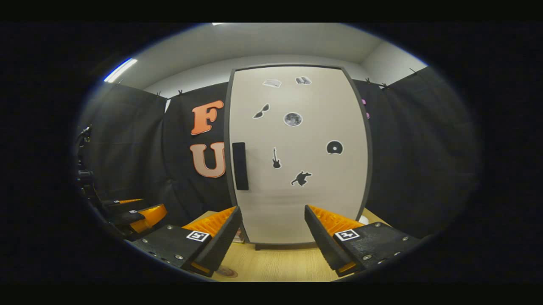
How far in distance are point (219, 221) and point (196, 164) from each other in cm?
83.9

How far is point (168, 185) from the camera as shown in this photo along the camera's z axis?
705 millimetres

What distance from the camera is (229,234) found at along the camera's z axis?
0.096 metres

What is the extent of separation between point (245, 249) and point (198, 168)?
2.245 ft

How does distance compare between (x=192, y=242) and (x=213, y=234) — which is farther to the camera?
(x=213, y=234)

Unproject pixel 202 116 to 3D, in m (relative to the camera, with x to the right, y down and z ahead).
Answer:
(-0.503, -0.380, 0.769)

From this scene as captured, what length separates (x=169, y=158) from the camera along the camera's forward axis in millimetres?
675

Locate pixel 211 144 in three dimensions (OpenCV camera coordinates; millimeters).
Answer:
(-414, -141, 803)

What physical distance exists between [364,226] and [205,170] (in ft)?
3.055

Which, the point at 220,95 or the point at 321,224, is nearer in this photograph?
the point at 321,224

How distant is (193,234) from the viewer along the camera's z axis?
66 mm

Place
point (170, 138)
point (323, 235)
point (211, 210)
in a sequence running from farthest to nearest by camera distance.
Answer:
point (211, 210) → point (170, 138) → point (323, 235)

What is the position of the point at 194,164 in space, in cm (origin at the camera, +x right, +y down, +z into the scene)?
(-55.2, 1.5, 78.7)

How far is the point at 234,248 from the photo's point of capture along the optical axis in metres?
0.389

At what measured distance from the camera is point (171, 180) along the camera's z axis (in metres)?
0.713

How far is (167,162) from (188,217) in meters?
0.576

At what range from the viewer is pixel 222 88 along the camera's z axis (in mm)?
774

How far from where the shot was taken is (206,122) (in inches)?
30.80

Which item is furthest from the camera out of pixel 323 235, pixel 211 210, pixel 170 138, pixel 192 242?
pixel 211 210

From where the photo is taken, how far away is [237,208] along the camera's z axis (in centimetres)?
14.2

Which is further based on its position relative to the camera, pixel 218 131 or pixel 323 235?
pixel 218 131

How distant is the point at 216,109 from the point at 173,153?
0.472 meters

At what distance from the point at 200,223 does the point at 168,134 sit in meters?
0.891
